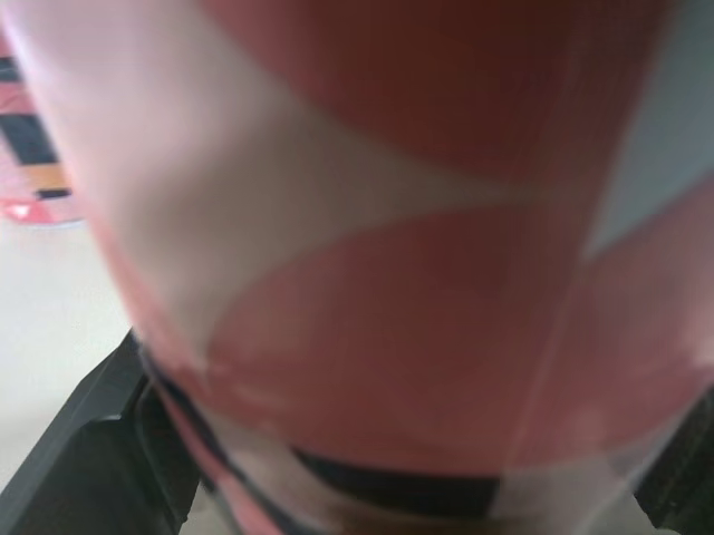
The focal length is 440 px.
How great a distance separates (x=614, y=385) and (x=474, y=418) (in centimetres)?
2.7

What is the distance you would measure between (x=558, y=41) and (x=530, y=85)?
1.6 cm

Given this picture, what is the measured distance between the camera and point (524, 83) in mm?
125

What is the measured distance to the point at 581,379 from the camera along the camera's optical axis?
0.074 m

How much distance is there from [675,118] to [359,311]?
129 millimetres

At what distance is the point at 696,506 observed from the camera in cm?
6.1

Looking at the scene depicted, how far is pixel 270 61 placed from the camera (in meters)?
0.094

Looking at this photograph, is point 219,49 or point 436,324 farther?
point 219,49

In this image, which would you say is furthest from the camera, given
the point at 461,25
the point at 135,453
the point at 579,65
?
the point at 579,65

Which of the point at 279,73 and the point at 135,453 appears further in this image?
the point at 279,73

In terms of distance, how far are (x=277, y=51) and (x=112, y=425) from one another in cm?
7.6

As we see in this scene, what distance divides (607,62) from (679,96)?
39 mm

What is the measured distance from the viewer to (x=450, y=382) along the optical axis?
70mm

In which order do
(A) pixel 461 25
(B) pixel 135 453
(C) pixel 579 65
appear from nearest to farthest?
(B) pixel 135 453 < (A) pixel 461 25 < (C) pixel 579 65

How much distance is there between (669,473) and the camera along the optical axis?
2.23 inches

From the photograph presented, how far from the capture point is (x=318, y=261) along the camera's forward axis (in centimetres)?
9.9

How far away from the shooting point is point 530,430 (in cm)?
6.5

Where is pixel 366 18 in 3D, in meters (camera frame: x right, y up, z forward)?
(0.001, 0.045, 0.078)

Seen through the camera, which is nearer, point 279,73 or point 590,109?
point 279,73

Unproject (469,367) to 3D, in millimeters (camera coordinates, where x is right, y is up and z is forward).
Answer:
(18, -16, 71)

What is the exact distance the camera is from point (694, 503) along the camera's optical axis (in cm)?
6.0

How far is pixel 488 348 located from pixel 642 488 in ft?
0.093

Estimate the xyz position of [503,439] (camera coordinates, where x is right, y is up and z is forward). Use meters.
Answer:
(0.022, -0.026, 0.066)
